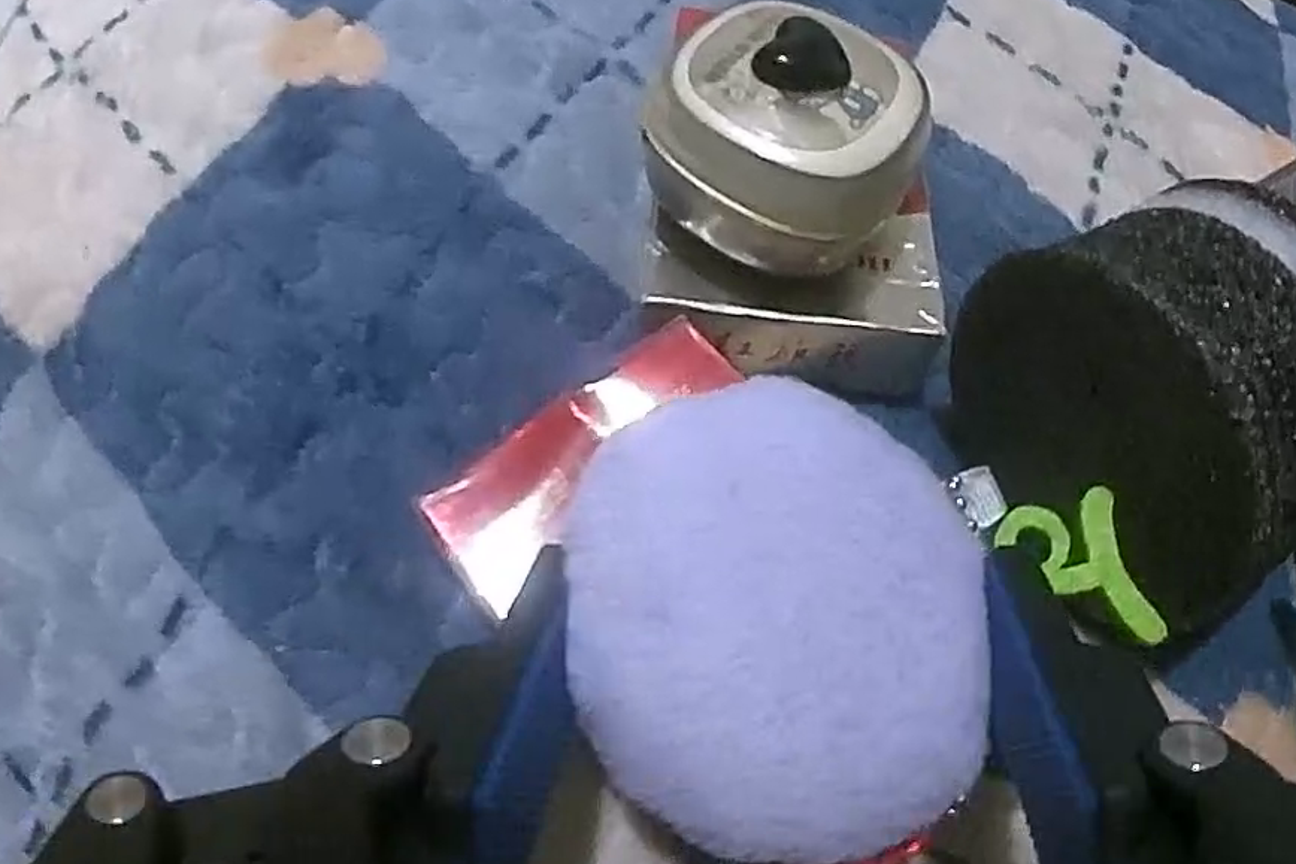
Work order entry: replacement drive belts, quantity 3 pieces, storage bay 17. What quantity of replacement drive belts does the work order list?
The work order lists 3 pieces.

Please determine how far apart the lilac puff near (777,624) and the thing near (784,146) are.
0.074 m

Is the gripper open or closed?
The gripper's jaws are open, with a fluffy object between them.

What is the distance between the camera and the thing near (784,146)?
0.138 m

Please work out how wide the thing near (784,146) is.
0.047 m

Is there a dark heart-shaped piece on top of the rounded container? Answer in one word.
Yes

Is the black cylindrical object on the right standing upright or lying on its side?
It is lying on its side.

